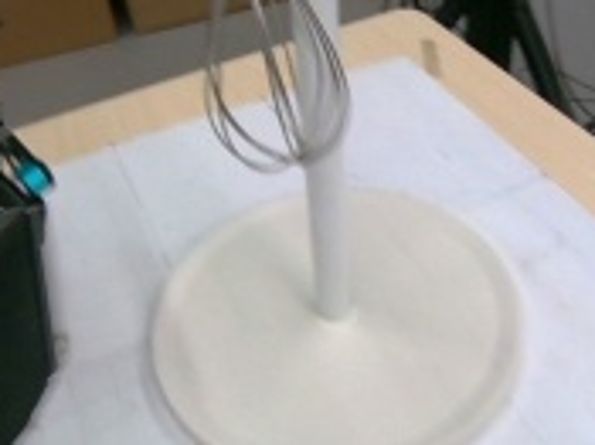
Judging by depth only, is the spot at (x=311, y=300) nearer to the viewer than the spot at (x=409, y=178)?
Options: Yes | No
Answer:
Yes
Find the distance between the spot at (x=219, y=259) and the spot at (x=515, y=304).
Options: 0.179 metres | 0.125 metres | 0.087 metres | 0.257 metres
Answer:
0.179 metres
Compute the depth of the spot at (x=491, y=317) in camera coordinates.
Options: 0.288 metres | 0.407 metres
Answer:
0.407 metres
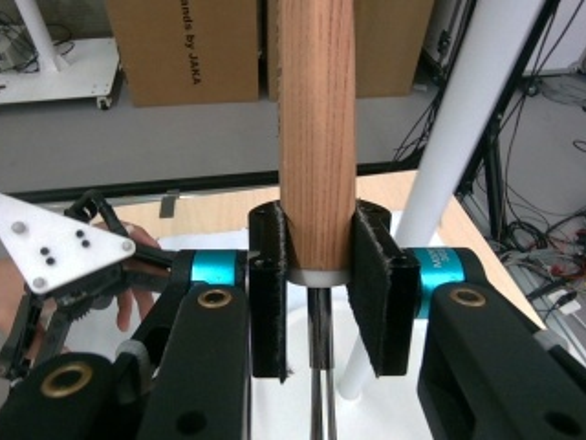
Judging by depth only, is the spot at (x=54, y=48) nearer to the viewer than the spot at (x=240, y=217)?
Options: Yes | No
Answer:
No
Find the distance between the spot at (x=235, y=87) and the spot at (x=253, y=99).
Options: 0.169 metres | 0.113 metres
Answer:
0.113 metres
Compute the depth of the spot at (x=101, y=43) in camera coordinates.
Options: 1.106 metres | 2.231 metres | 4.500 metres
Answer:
2.231 metres
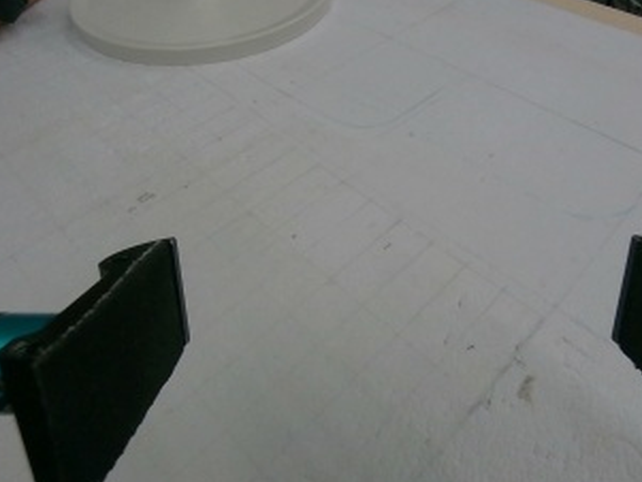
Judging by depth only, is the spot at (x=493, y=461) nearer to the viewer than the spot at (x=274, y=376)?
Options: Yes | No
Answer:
Yes
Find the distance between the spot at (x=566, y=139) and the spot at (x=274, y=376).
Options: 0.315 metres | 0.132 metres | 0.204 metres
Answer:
0.204 metres
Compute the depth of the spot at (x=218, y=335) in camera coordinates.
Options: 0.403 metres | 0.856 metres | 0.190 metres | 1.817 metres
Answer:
0.190 metres
